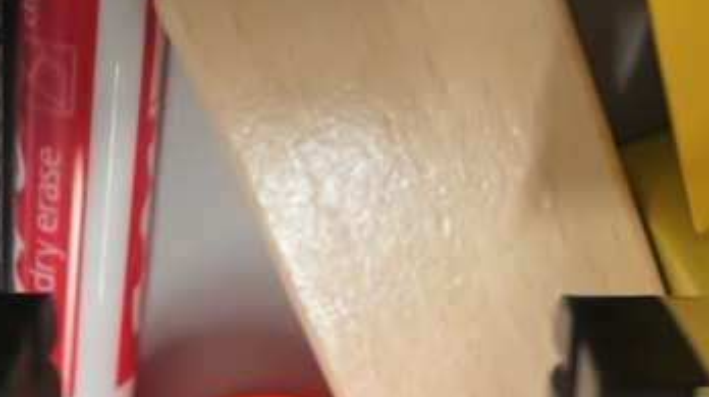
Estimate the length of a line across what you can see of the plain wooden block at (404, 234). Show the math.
Physical size ≈ 4.4 cm
Endpoints: (284, 284), (613, 147)
Size in pixels = sqrt((613 - 284)^2 + (284 - 147)^2) = 356 px
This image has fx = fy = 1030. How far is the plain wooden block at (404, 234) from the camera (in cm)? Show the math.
Depth = focal length * physical size / size in pixels = 1030 * 4.4 / 356 = 12.7 cm
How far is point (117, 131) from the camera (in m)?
0.13
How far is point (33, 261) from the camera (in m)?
0.13
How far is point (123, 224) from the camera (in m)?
0.14
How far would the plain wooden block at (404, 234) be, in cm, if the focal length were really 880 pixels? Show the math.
Depth = focal length * physical size / size in pixels = 880 * 4.4 / 356 = 10.9 cm
